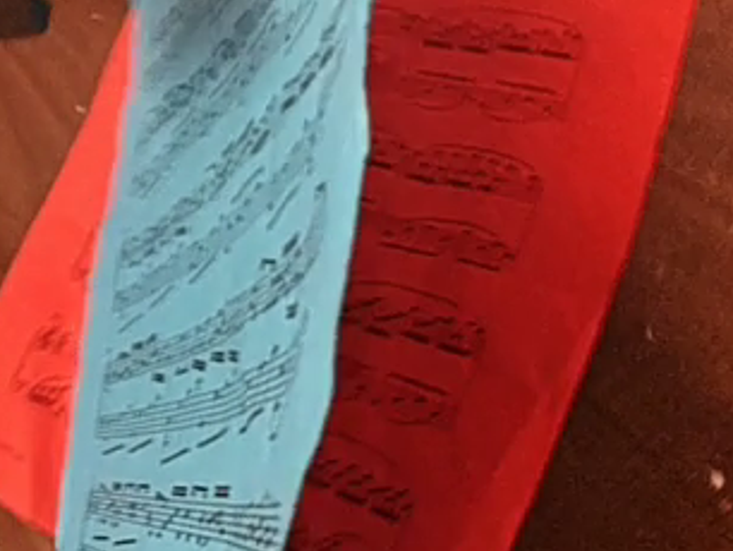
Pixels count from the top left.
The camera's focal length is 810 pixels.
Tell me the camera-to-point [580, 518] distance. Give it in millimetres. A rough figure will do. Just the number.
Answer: 191
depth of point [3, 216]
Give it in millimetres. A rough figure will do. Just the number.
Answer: 308
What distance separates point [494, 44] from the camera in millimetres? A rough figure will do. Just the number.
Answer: 243
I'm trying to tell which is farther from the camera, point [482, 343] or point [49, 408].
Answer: point [49, 408]
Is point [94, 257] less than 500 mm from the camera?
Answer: yes
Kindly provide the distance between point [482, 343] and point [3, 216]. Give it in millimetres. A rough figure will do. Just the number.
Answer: 206
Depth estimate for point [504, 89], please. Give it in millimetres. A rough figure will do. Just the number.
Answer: 237
